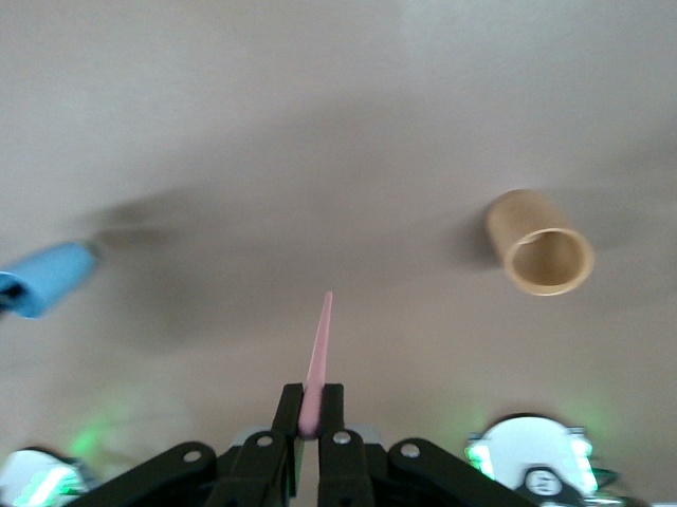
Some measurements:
Q: whats closer to the camera the surface at column 428, row 421 or the surface at column 330, row 114
A: The surface at column 330, row 114
Q: Is it the case that the surface at column 349, row 17 is closer to the camera than the surface at column 425, row 413?
A: Yes
Q: Is the surface at column 180, row 69 nearer than 10 inches to the camera or not?
A: No
Q: camera to the surface at column 267, row 447 distance pls
[inches]
A: Around 4.5 inches
Q: What's the camera's distance to the surface at column 296, row 299? [inches]
A: Around 25.0 inches
Q: What's the straight distance from the surface at column 428, row 421 over to the surface at column 267, row 447? [inches]
A: Around 26.7 inches
